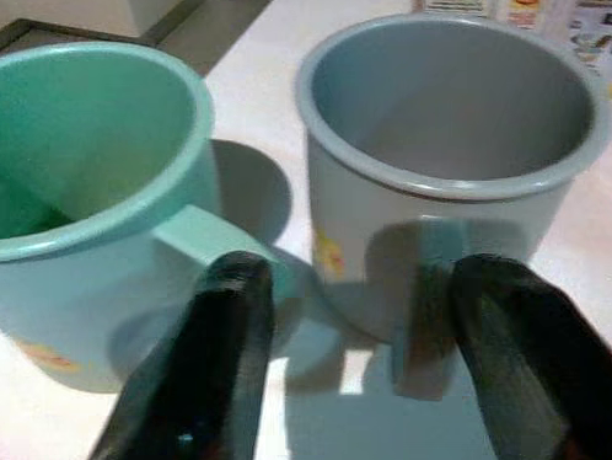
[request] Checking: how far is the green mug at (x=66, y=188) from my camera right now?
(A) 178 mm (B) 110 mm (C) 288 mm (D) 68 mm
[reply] (A)
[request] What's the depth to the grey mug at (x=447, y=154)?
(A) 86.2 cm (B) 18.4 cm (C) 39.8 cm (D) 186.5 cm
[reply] (B)
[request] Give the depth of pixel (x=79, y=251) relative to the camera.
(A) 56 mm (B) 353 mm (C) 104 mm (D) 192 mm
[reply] (C)
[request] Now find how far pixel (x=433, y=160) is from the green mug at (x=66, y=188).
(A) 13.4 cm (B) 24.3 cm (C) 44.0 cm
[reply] (A)
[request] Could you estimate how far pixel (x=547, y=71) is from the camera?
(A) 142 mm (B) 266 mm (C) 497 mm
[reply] (A)
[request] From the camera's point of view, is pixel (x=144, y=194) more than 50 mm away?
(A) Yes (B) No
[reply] (A)
